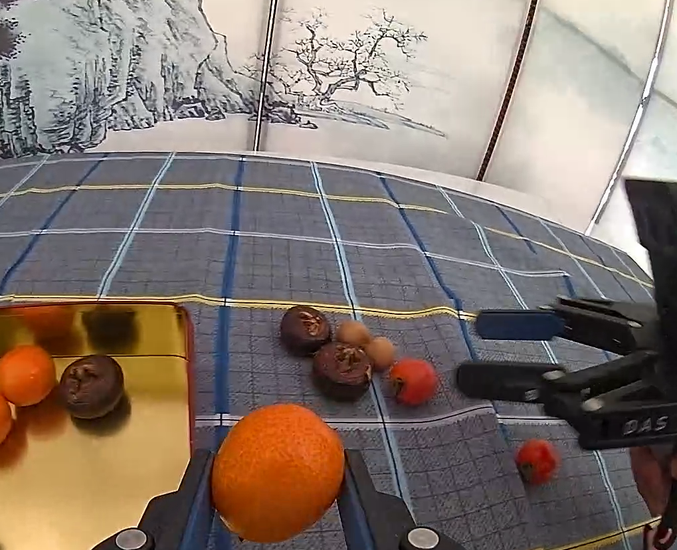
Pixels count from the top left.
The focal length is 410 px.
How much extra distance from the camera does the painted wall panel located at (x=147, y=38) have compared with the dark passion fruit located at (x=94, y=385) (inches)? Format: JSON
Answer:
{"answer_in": 13.9}
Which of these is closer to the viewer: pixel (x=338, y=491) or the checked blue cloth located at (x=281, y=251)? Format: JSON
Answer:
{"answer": "pixel (x=338, y=491)"}
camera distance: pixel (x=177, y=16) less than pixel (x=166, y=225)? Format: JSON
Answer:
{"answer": false}
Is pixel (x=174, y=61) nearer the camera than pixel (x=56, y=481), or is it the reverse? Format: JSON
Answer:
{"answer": "pixel (x=56, y=481)"}
